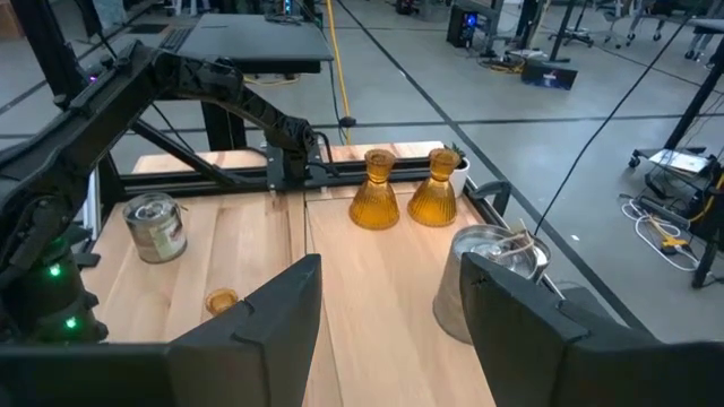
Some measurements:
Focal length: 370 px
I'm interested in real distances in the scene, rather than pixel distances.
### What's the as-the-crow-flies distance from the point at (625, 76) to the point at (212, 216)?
approx 546.5 centimetres

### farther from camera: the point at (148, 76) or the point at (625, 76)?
I think the point at (625, 76).

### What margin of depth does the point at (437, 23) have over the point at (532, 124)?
About 306.1 centimetres further away.

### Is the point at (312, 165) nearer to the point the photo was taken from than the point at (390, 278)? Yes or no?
No

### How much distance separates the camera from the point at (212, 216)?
It's about 71.2 centimetres away.

